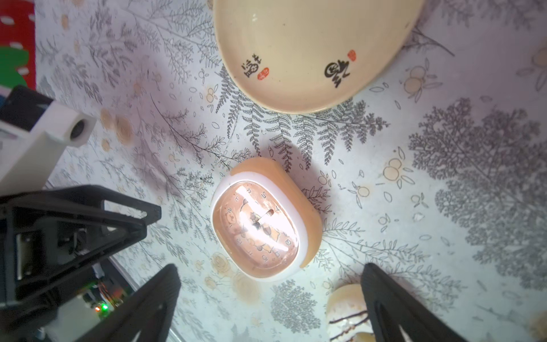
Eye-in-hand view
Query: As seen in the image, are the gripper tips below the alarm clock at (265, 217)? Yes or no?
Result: Yes
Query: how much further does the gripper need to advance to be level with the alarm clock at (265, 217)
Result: 7.1 cm
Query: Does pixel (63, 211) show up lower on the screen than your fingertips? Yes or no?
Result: No
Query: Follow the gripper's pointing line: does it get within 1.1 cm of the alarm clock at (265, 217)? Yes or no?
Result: No
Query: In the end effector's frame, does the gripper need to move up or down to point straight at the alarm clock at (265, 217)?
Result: Down
